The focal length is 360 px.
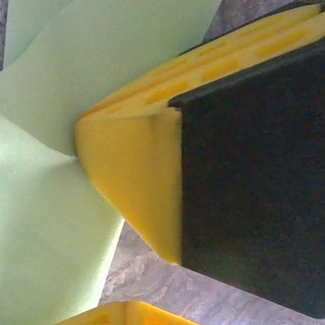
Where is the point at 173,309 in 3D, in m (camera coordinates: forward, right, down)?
(0.131, 0.004, 0.054)

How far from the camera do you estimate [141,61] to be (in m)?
0.109

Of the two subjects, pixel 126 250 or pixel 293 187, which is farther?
pixel 126 250

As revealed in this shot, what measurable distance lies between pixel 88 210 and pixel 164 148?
0.043m

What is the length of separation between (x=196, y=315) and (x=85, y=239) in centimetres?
6.5

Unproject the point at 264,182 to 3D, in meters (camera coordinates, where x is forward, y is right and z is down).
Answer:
(0.066, 0.018, 0.004)

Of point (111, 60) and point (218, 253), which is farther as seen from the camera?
point (111, 60)

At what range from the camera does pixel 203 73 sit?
79 mm

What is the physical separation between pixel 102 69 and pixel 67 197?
0.036 metres

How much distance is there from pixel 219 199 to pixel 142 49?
0.059 meters

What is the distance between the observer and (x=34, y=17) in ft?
0.289

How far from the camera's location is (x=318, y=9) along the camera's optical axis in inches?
3.39

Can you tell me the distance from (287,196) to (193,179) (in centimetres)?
1.7

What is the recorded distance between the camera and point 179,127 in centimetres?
6.6

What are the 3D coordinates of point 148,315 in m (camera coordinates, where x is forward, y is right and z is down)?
(0.079, -0.003, 0.034)

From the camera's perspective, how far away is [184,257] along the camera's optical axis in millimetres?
77

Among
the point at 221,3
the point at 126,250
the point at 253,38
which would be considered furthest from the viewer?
the point at 221,3

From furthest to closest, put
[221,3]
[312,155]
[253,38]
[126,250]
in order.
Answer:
[221,3], [126,250], [253,38], [312,155]

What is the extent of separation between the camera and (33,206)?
0.297 ft

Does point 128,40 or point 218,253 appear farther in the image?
point 128,40

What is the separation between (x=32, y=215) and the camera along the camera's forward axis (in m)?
0.090

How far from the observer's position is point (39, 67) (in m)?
0.088

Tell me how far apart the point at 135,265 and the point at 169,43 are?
0.071 meters
